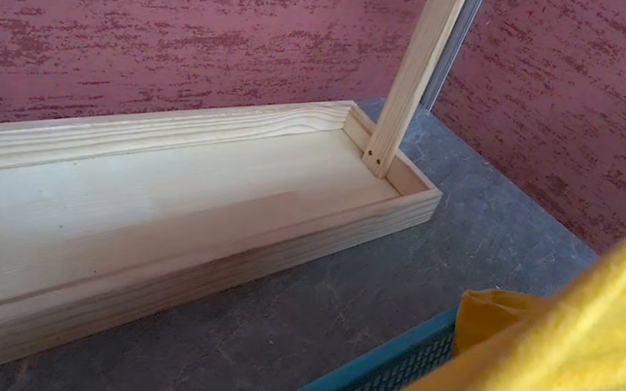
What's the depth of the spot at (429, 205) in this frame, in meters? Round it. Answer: 0.66 m
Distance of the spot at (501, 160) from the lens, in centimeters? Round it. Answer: 92 cm
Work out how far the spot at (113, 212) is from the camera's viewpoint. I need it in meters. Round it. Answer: 0.52 m
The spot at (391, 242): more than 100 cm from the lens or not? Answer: No
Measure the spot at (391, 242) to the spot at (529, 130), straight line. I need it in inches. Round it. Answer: 17 in
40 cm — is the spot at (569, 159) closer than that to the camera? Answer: No
